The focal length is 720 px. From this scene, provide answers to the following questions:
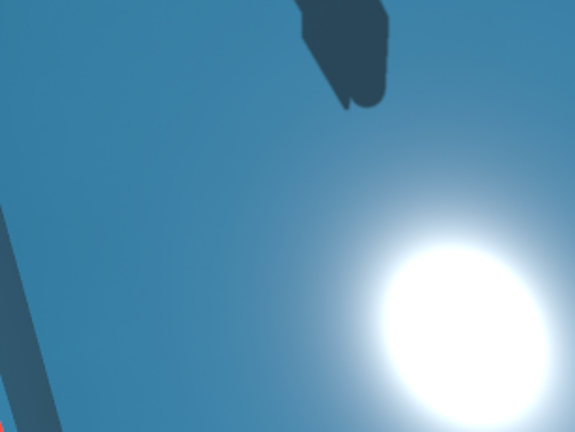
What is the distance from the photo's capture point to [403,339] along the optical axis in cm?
18.0

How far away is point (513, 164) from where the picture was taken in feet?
0.542

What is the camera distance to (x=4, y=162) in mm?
159

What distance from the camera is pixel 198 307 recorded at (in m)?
0.174

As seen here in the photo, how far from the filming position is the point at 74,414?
183mm

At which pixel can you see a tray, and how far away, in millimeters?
[397, 169], 164 millimeters

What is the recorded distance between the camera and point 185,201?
16.4 cm
